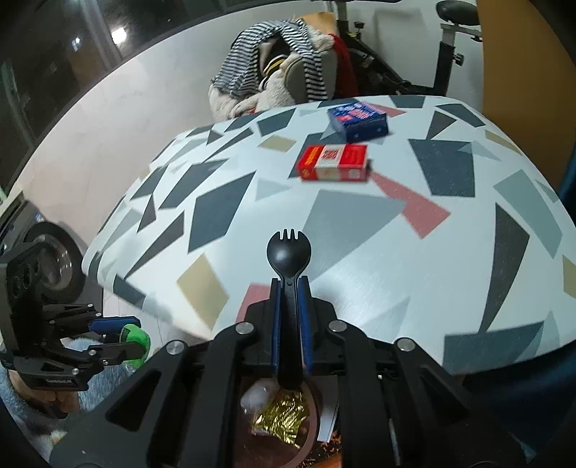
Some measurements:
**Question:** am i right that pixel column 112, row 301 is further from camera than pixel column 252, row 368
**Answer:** yes

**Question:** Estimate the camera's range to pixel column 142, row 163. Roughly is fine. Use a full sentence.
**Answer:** Pixel column 142, row 163 has a depth from the camera of 1.04 metres.

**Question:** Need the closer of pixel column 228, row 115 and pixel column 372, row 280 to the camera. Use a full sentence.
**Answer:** Weighing pixel column 228, row 115 against pixel column 372, row 280 for camera distance, the nearer is pixel column 372, row 280.

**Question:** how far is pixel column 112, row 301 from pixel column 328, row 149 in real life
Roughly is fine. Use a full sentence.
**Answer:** Going straight from pixel column 328, row 149 to pixel column 112, row 301 covers 1.43 metres.

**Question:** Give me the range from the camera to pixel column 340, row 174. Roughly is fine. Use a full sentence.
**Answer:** Seen from the camera, pixel column 340, row 174 lies at a depth of 0.27 metres.

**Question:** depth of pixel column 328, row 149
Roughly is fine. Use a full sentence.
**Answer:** The depth of pixel column 328, row 149 is 0.29 metres.

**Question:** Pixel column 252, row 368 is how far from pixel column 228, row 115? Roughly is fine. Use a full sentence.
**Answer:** Taking depth into account, pixel column 228, row 115 and pixel column 252, row 368 are 1.06 metres apart.

